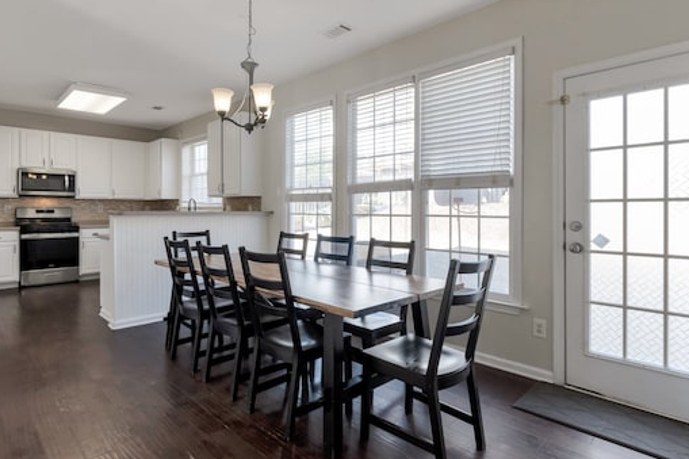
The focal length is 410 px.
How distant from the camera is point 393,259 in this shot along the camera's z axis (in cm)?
375

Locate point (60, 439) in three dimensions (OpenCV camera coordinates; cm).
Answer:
(-144, 106, 201)

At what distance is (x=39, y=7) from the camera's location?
9.28 ft

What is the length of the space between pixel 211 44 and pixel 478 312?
125 inches

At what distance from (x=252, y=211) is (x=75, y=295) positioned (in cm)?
266

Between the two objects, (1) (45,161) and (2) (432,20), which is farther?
(1) (45,161)

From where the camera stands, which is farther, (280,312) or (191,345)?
(191,345)

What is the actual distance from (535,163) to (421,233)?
1.03 m

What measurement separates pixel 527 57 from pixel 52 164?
653cm

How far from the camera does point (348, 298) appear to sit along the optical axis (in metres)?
2.06

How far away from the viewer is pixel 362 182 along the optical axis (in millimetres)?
4007

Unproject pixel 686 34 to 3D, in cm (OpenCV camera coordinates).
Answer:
(184, -106, 239)

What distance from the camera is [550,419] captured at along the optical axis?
2436mm

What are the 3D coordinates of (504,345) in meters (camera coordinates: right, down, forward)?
(1.14, 0.84, 3.14)

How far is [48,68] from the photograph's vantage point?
4.07m

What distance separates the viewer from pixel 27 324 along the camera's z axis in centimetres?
391

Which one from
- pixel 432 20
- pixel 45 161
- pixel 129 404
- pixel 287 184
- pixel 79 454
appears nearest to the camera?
pixel 79 454

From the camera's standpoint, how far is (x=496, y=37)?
307cm

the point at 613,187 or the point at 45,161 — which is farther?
the point at 45,161

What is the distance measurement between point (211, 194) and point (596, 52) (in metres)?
4.26

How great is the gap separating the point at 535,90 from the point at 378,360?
2130 millimetres

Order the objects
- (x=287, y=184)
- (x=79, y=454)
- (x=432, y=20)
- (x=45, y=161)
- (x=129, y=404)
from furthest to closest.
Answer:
(x=45, y=161) > (x=287, y=184) > (x=432, y=20) > (x=129, y=404) > (x=79, y=454)

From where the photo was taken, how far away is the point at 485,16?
10.3 feet
